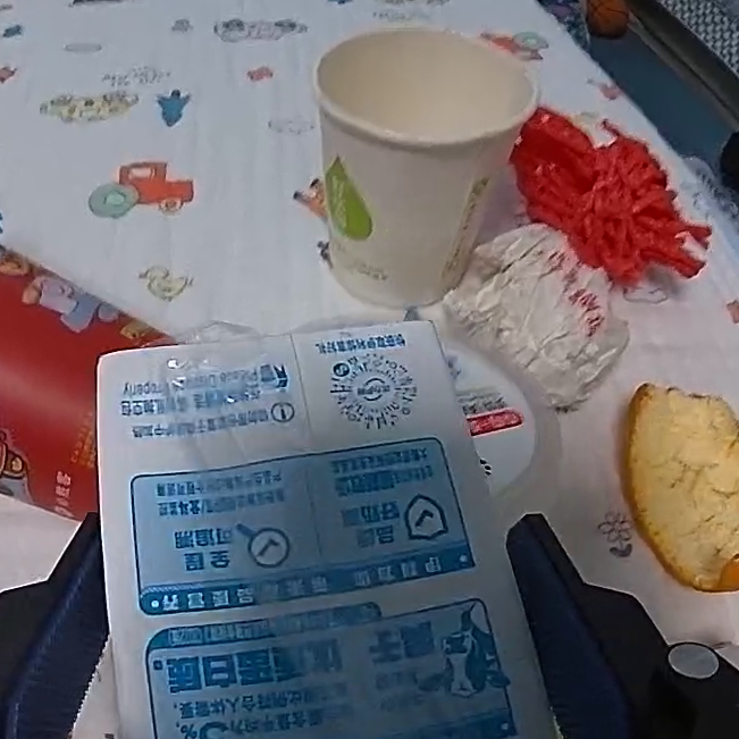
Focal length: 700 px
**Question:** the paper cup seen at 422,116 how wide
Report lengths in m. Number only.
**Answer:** 0.057

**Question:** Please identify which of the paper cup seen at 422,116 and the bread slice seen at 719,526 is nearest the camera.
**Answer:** bread slice

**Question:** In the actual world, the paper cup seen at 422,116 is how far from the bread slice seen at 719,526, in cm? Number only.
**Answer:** 17.0

